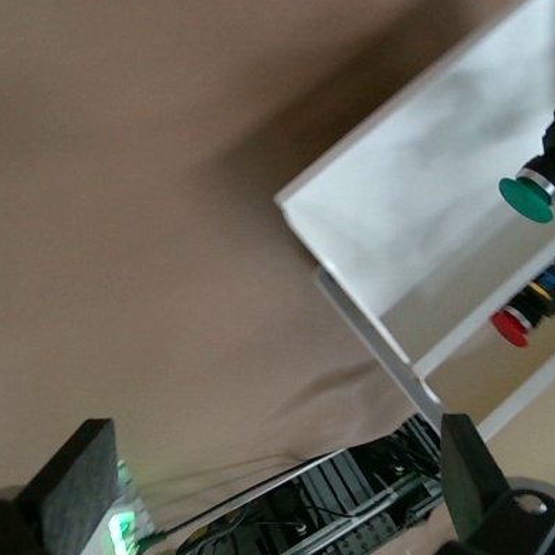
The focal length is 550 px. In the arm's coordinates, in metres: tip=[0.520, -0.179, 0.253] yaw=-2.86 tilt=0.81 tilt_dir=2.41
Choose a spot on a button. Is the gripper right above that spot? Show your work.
Button: at (534, 190)
Spot straight below the gripper: (85, 68)
Gap right in the image ≈ 0.253 m
Gap up in the image ≈ -0.096 m
Image right, in the arm's axes = (cos(yaw), sin(yaw)) = (cos(-2.86), sin(-2.86)) = (-0.961, -0.278)
Image up, in the arm's axes = (-sin(yaw), cos(yaw)) = (0.278, -0.961)
Move = gap right × image right + gap up × image up = 0.253 × (-0.961, -0.278) + (-0.096) × (0.278, -0.961) = (-0.270, 0.022) m
New position = tip + move = (0.520, -0.179) + (-0.270, 0.022) = (0.250, -0.157) m
Distance to move = √((-0.270)² + 0.022²) = 0.271 m
Lined up (within 0.02 m)? 0.271 ≥ 0.02, so no
